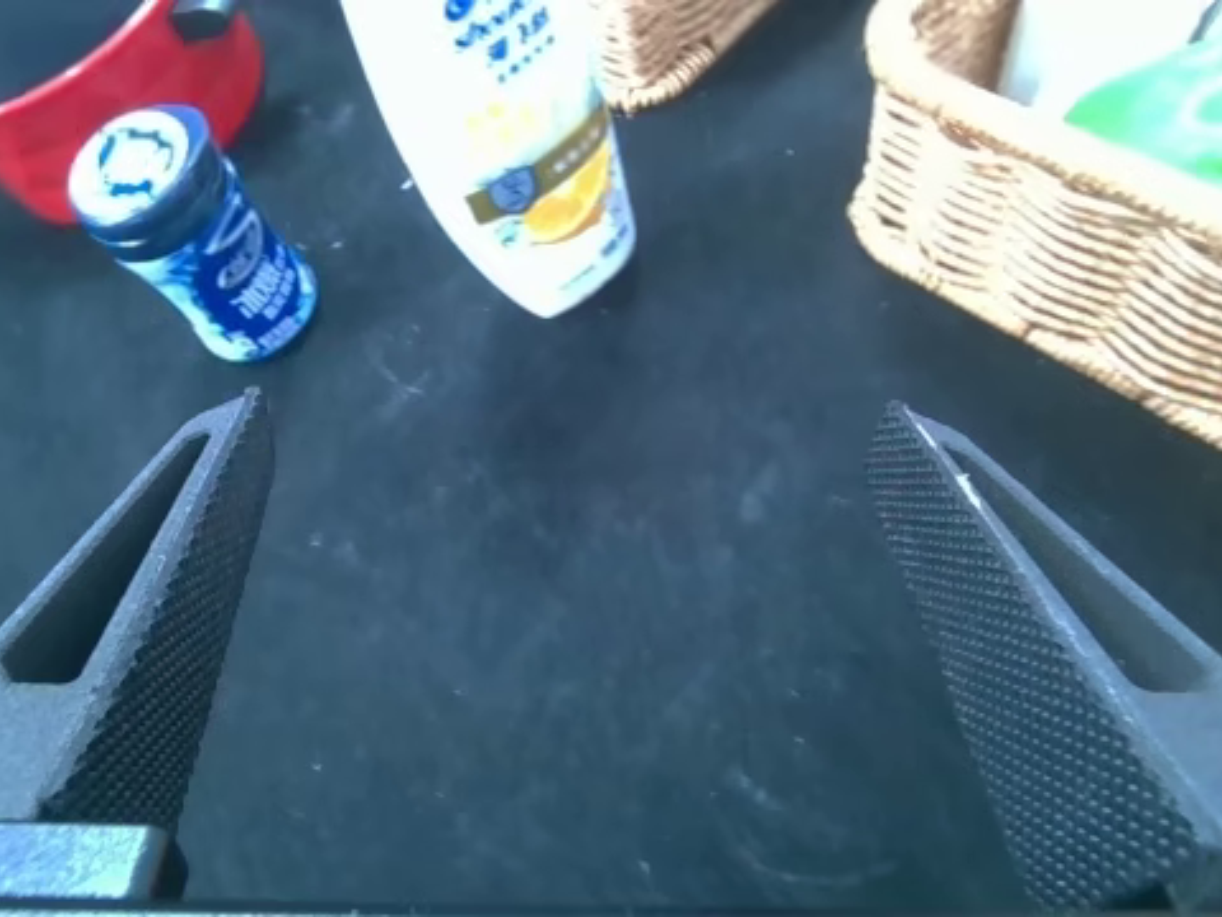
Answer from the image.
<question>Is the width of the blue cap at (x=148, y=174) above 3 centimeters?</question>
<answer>Yes</answer>
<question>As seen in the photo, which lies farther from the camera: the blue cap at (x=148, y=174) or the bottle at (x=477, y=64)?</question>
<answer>The blue cap</answer>
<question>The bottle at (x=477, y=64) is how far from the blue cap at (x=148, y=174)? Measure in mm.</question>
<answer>114 millimeters</answer>
